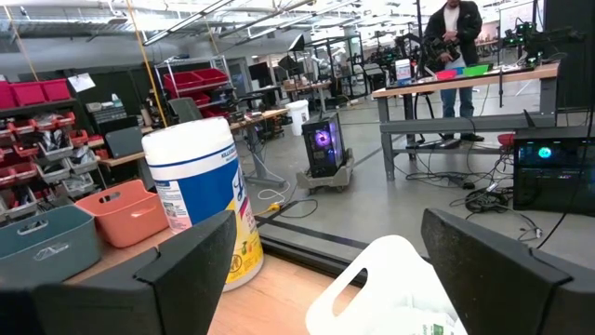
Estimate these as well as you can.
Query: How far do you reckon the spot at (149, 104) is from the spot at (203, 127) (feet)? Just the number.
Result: 10.1
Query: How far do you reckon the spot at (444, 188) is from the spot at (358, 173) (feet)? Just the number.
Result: 2.4
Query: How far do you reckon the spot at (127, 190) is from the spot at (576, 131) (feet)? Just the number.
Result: 6.5
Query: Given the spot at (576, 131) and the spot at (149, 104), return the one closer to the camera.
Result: spot at (576, 131)
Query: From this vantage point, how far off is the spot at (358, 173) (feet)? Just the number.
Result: 8.6
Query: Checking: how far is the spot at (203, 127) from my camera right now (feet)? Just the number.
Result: 1.1
